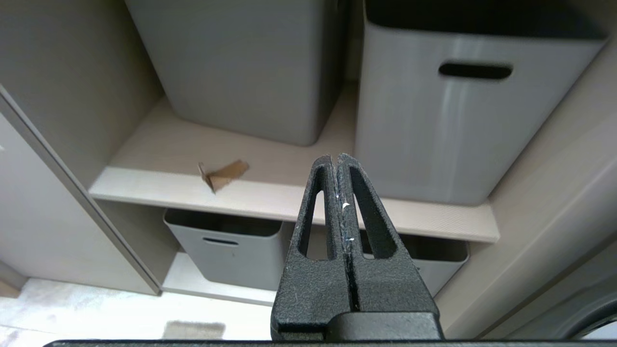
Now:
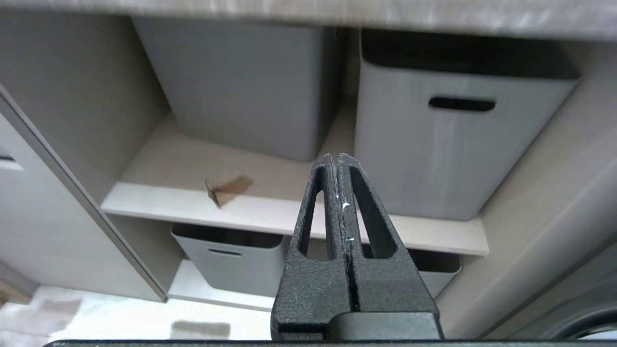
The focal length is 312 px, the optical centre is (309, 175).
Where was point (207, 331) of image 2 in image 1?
[202, 326]
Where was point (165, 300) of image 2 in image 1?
[159, 294]
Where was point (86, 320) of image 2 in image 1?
[79, 315]
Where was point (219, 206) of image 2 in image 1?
[213, 191]
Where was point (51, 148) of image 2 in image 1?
[33, 125]
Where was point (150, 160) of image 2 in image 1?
[142, 145]
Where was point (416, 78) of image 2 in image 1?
[425, 40]
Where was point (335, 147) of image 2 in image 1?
[336, 129]
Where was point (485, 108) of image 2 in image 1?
[500, 76]
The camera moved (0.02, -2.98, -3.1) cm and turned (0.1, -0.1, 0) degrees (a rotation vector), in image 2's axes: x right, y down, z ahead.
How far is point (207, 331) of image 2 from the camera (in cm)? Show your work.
Same point in image 1: (202, 326)
Lens distortion: small
Without the rotation = (202, 326) rotated by (-0.1, 0.1, 0) degrees = (203, 327)
Disparity in x = 203 - 207 = -4 px, too small to triangulate
Depth ≈ 83.8 cm
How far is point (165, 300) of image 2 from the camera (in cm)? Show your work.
Same point in image 1: (159, 294)
Lens distortion: small
Without the rotation = (159, 294) rotated by (-0.1, 0.1, 0) degrees = (160, 295)
Disparity in x = 160 - 165 = -5 px, too small to triangulate
Depth ≈ 88.5 cm
